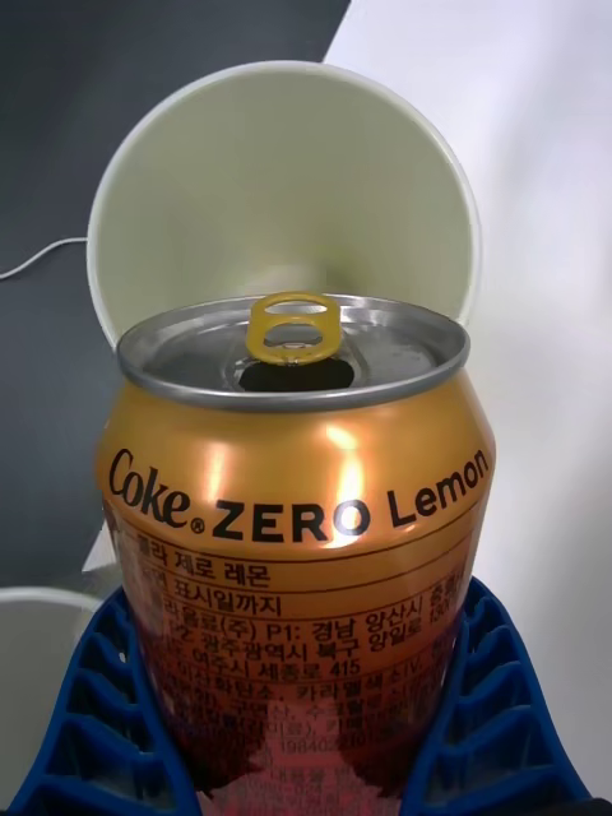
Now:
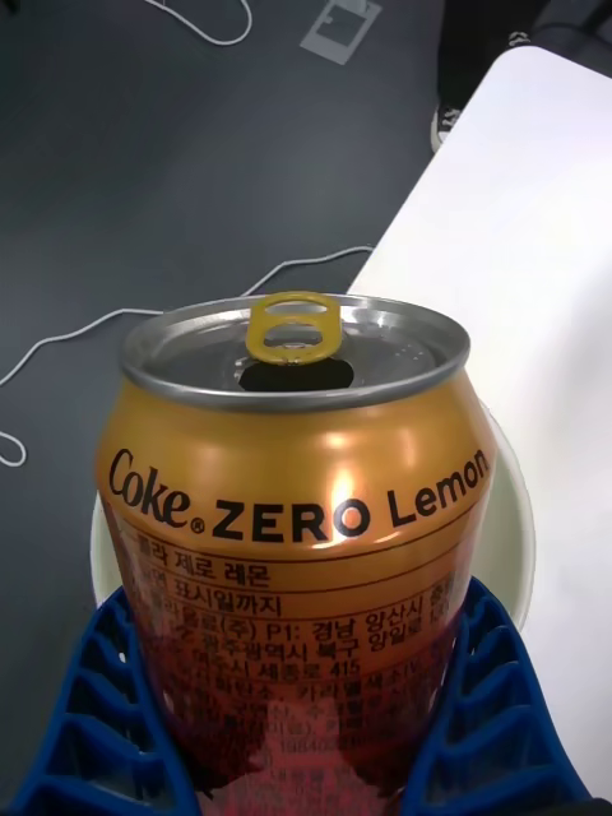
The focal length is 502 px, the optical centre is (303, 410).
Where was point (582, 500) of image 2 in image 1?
[526, 296]
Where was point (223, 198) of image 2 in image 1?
hidden
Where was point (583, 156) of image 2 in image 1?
out of view
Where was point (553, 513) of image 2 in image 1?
[503, 310]
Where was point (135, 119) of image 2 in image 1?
[41, 31]
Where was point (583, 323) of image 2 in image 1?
[514, 135]
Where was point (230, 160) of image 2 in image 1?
[152, 70]
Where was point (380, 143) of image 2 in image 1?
[305, 39]
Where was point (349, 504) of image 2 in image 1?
moved
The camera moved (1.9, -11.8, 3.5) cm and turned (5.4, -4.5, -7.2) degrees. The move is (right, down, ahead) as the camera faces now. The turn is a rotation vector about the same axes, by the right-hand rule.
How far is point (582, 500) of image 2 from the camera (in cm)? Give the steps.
In image 1: (526, 296)
Lens distortion: small
Corrected for the turn = (526, 296) rotated by (-5.4, 4.5, 7.2) degrees = (581, 373)
Parallax in y = 373 - 500 = -127 px
Pixels from centre = 373 - 410 = -37 px
Depth = (focal length * move down - pixels from centre * move ahead) / parallax = (502 * (-11.8) - (-37) * 3.5) / (-127) = (-5923.6 - (-129.5)) / (-127) = -5794.1 / (-127) = 45.6 cm
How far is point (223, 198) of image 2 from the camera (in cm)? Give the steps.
In image 1: hidden, so can't triangulate
Estimated depth ≈ 140.6 cm
